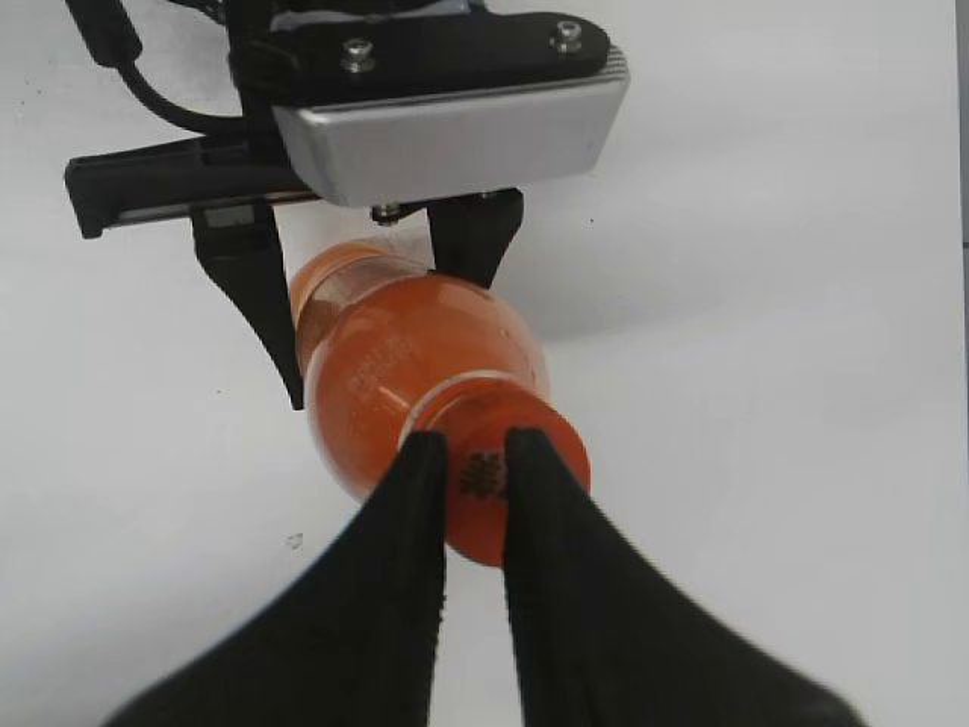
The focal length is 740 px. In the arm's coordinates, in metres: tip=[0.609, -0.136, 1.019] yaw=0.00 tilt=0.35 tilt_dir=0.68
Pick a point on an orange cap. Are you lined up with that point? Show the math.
Orange cap: pixel (479, 412)
Where the gripper would land: (480, 491)
Gap right in the picture ≈ 0.001 m
Gap up in the picture ≈ 0.011 m
Picture right, in the arm's axes = (cos(yaw), sin(yaw)) = (cos(0.00), sin(0.00)) = (1.000, 0.000)
Picture up, in the arm's axes = (-sin(yaw), cos(yaw)) = (0.000, 1.000)
Move = gap right × picture right + gap up × picture up = 0.001 × (1.000, 0.000) + 0.011 × (0.000, 1.000) = (0.001, 0.011) m
New position = tip + move = (0.609, -0.136) + (0.001, 0.011) = (0.610, -0.125) m
Distance to move = √(0.001² + 0.011²) = 0.011 m
Lined up (within 0.02 m)? 0.011 < 0.02, so yes
